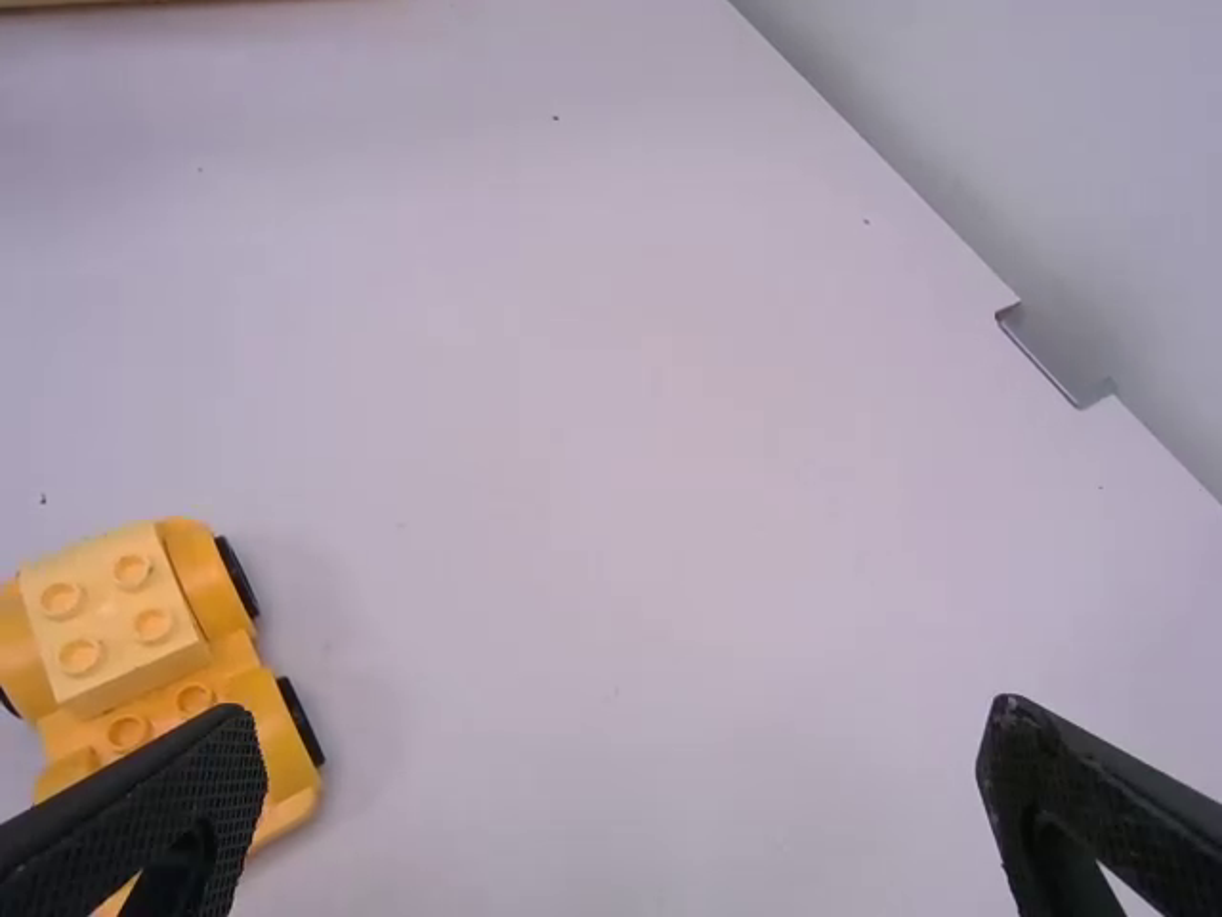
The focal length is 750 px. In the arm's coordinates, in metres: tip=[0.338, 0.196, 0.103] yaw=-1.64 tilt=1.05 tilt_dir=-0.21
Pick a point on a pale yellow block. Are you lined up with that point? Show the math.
Pale yellow block: at (109, 612)
Where the gripper would land if lowered vertically: (506, 858)
Offset right in the picture ≈ -0.104 m
Offset up in the picture ≈ 0.047 m
Picture right, in the arm's axes = (cos(yaw), sin(yaw)) = (cos(-1.64), sin(-1.64)) = (-0.069, -0.998)
Picture up, in the arm's axes = (-sin(yaw), cos(yaw)) = (0.998, -0.069)
Move = offset right × picture right + offset up × picture up = -0.104 × (-0.069, -0.998) + 0.047 × (0.998, -0.069) = (0.054, 0.101) m
New position = tip + move = (0.338, 0.196) + (0.054, 0.101) = (0.392, 0.297) m
Length of the move = √(0.054² + 0.101²) = 0.115 m
Lined up (within 0.02 m)? 0.115 ≥ 0.02, so no
